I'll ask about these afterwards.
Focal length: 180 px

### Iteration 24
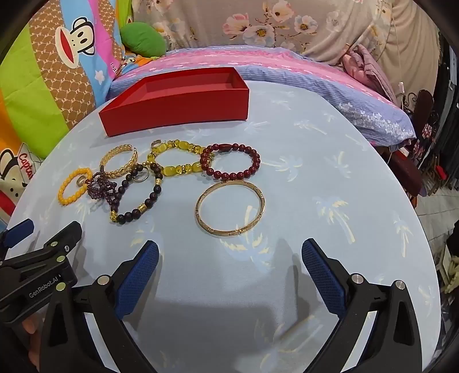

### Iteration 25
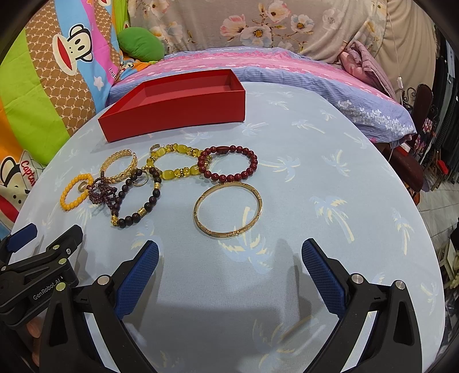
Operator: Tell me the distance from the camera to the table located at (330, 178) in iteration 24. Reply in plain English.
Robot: The camera is 17.8 cm from the table located at (330, 178) in iteration 24.
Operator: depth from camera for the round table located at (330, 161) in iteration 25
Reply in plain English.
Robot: It's about 19.7 cm away.
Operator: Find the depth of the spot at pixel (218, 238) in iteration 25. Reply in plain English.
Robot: About 13.8 cm from the camera.
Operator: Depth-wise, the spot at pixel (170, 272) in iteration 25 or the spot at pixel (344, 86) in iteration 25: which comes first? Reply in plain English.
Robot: Closer: the spot at pixel (170, 272) in iteration 25
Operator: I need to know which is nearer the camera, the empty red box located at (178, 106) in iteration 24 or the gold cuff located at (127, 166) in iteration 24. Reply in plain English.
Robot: The gold cuff, it seems.
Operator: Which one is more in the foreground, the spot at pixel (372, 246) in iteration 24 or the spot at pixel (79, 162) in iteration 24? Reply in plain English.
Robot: The spot at pixel (372, 246) in iteration 24, by the look of it.
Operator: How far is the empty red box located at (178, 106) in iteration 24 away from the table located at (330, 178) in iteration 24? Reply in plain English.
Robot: Around 22.2 cm.
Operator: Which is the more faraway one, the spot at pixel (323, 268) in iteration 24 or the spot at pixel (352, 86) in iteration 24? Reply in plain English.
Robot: I'd go with the spot at pixel (352, 86) in iteration 24.
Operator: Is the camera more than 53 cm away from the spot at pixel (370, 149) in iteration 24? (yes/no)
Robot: No
